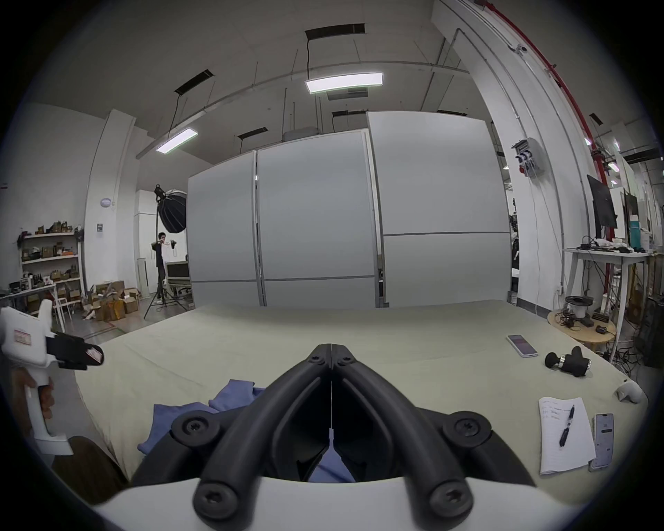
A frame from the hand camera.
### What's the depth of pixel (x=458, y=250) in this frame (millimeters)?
1336 mm.

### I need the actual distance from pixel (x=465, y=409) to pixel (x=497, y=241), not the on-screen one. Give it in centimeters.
156 cm.

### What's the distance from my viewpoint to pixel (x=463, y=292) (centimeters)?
135 cm.

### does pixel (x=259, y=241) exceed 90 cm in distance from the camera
Yep.

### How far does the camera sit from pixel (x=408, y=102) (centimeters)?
464 cm.

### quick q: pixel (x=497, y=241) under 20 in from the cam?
Nope.

